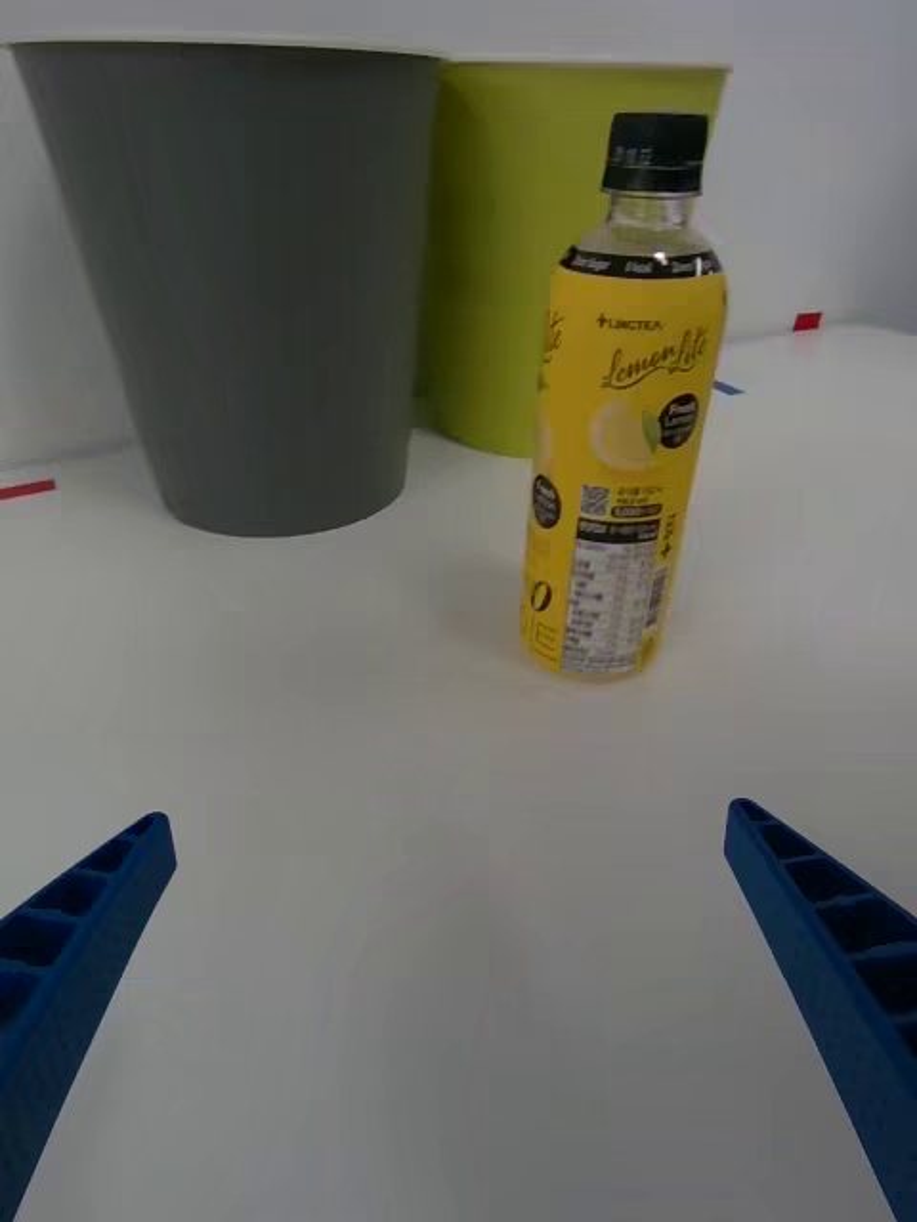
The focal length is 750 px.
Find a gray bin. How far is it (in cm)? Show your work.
Pixel: (247, 268)
Edges: (203, 529), (226, 45)
Span in pixels = √((226 − 203)² + (529 − 45)²) = 485 px
Physical span ≈ 23.3 cm
Distance = focal length × physical span / span in pixels = 750 × 23.3 / 485 = 36.0 cm
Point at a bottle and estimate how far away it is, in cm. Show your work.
Pixel: (614, 409)
Edges: (591, 679), (661, 114)
Span in pixels = √((661 − 591)² + (679 − 114)²) = 569 px
Physical span ≈ 20.3 cm
Distance = focal length × physical span / span in pixels = 750 × 20.3 / 569 = 26.8 cm
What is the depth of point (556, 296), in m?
0.254
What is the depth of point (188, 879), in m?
0.241
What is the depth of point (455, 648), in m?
0.345
